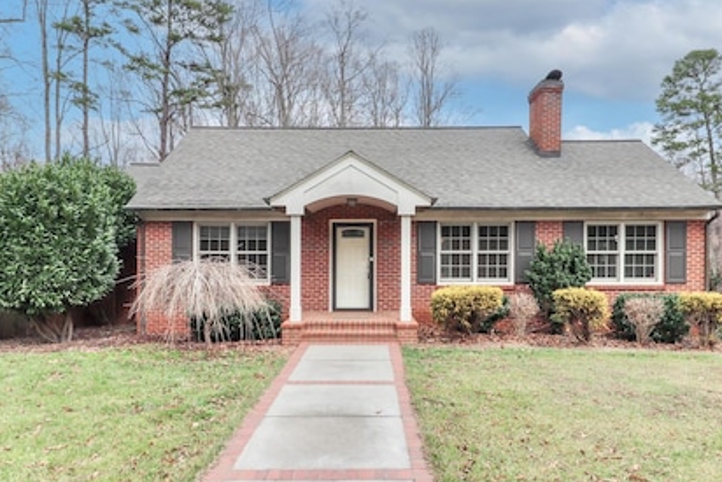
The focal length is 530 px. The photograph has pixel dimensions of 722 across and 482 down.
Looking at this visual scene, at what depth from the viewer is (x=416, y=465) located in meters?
4.50

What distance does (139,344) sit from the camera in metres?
10.9

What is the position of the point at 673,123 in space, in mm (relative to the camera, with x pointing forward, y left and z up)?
(30185, -18082, 6708)

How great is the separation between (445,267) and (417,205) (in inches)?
85.2

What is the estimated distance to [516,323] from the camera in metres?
11.1

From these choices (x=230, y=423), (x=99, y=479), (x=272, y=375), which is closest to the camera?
(x=99, y=479)

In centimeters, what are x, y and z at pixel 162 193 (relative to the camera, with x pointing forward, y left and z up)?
(1277, 462, 106)

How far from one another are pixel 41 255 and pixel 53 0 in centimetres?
1647

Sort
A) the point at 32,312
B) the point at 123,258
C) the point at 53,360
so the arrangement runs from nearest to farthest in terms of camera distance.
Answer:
1. the point at 53,360
2. the point at 32,312
3. the point at 123,258

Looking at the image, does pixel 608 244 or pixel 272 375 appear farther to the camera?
pixel 608 244

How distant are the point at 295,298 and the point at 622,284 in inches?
301

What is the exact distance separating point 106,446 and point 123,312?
982cm

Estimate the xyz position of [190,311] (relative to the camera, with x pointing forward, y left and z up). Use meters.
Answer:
(10.10, 3.22, -1.36)

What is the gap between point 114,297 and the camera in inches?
556

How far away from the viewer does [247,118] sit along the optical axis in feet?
82.4

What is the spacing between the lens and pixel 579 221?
1233 cm

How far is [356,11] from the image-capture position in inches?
1006

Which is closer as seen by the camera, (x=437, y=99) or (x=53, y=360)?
(x=53, y=360)

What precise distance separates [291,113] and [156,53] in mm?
6112

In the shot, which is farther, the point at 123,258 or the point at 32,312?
the point at 123,258

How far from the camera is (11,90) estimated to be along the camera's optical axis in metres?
20.8

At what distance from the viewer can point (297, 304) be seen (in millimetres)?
11098

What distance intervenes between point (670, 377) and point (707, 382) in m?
0.49
